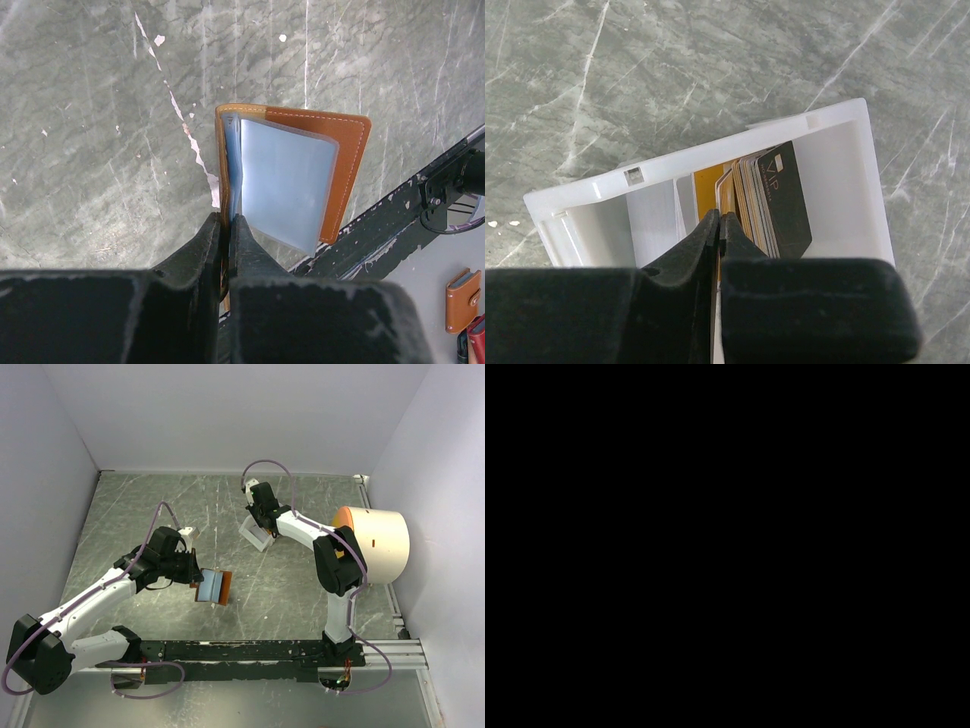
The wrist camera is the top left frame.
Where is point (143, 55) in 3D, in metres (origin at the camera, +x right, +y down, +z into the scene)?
(-0.073, -0.096, 0.220)

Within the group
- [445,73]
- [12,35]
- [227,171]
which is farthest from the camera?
[445,73]

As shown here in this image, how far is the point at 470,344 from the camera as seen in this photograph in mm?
546

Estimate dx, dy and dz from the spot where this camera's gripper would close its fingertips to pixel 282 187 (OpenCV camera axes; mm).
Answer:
(22, -17, 23)

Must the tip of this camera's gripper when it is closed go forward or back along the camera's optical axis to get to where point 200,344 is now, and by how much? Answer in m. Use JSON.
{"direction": "back", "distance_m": 0.084}

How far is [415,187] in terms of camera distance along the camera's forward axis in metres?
0.408

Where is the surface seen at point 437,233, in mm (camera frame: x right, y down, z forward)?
(305, 78, 457)

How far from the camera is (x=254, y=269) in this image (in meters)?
0.080

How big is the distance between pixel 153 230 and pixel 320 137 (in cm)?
16.3

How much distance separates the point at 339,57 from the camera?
0.994ft

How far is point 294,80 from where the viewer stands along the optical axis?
11.19 inches

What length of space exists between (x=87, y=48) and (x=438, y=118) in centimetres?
42.5

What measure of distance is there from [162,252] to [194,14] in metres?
0.198

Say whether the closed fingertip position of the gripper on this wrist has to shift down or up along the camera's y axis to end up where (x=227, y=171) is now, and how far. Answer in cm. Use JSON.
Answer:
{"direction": "up", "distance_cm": 2.5}

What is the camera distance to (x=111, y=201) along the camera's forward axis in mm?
232

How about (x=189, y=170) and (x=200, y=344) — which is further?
(x=189, y=170)

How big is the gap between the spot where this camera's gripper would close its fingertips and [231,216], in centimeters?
1.5

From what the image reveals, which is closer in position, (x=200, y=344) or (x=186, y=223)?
(x=200, y=344)

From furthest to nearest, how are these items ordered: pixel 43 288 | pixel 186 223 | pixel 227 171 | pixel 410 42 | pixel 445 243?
pixel 445 243 > pixel 410 42 > pixel 186 223 > pixel 227 171 > pixel 43 288

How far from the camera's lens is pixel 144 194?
0.242 meters

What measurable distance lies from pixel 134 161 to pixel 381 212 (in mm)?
312

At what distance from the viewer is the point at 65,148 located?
0.688 ft

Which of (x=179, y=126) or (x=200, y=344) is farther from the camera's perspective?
(x=179, y=126)

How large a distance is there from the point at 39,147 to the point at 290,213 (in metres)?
0.176

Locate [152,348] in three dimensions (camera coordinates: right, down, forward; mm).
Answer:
(-11, 21, 37)

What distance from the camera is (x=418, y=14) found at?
0.342 meters

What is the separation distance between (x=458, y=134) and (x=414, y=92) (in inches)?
5.03
